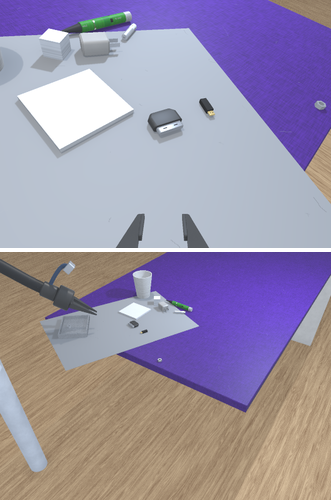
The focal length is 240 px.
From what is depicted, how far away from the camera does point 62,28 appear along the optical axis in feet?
1.319

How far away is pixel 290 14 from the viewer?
0.599m

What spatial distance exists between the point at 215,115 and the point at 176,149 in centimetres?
8.1

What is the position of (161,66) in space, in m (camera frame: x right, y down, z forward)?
(-0.007, -0.089, 0.372)

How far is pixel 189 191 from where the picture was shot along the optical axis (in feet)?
0.792

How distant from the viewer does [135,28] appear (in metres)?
0.428

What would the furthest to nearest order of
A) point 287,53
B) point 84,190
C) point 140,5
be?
point 140,5 → point 287,53 → point 84,190

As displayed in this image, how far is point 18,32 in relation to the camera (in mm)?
376

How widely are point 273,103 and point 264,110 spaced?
0.024 metres

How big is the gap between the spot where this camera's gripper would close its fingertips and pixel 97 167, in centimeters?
10.9

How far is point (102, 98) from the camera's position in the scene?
30.0 centimetres

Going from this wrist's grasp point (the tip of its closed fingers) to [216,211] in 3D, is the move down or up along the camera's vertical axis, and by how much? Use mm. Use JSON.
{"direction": "down", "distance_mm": 23}

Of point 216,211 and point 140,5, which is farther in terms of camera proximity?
point 140,5

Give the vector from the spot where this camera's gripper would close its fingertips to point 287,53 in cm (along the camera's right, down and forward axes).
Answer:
(23.7, -19.7, 30.3)

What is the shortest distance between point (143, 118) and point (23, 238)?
16.8 centimetres

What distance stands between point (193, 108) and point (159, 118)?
59 millimetres

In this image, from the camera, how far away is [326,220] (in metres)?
0.243

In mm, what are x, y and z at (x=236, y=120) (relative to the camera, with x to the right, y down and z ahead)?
(95, -4, 319)

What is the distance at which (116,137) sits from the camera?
0.891ft

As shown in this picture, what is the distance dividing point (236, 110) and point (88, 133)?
0.198 metres

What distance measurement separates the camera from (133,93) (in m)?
0.323

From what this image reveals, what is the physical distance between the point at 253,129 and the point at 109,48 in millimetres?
240

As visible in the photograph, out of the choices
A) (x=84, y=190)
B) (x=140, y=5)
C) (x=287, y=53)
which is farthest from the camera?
(x=140, y=5)

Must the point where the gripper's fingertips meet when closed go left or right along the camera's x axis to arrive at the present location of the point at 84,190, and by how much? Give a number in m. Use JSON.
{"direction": "left", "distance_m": 0.075}

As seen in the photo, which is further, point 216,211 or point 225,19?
point 225,19

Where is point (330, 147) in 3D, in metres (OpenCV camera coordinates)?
(1.020, 0.145, 1.481)
